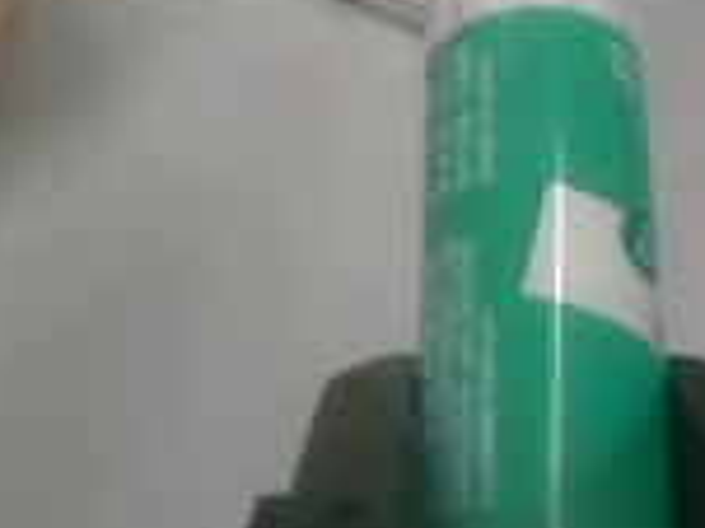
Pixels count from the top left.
Operator: Camera distance of the spot at 273,329?
Robot: 19.6 centimeters
Operator: Depth reading at the spot at 16,226?
Robot: 19.9 centimeters
Operator: Estimate depth: the spot at 343,142.
Robot: 21.9 centimeters
Operator: depth from camera for the spot at 39,366
Robot: 18.6 centimeters
